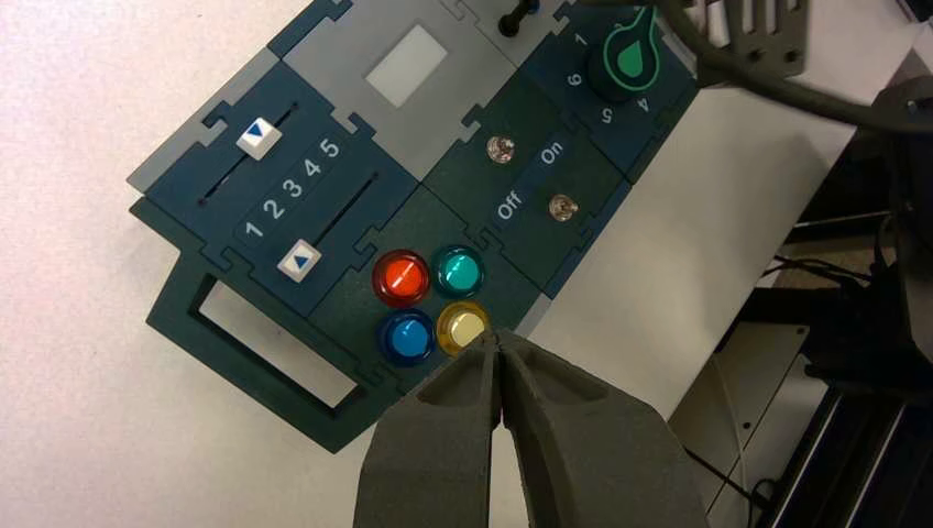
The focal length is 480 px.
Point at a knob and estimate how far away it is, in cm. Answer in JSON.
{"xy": [627, 61], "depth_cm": 30.1}
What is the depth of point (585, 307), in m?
0.41
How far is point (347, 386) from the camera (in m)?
0.33
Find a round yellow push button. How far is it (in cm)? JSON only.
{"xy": [461, 327], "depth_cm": 27.2}
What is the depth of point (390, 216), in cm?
27.0
